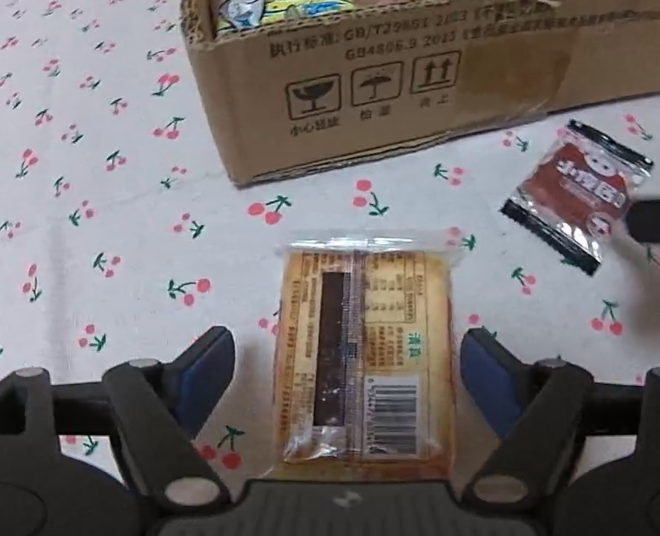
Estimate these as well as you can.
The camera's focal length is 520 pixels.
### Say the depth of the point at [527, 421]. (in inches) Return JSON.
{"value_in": 3.1}

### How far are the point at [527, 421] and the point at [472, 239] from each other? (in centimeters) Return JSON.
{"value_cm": 13.3}

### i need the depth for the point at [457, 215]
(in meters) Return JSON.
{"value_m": 0.210}

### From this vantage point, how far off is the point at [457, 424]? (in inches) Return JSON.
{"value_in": 6.7}

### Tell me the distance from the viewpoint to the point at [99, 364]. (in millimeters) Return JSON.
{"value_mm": 185}

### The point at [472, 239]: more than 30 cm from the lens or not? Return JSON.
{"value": false}

